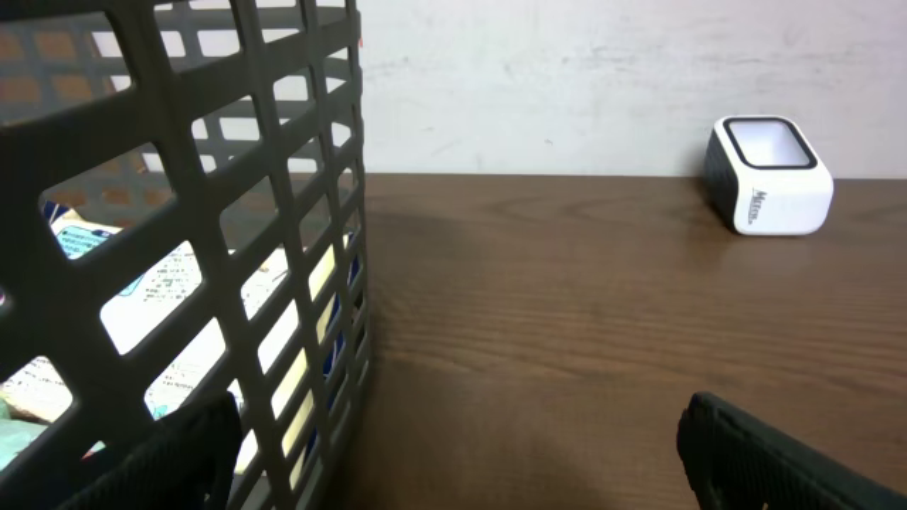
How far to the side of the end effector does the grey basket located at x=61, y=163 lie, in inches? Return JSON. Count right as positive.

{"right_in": -2.4}

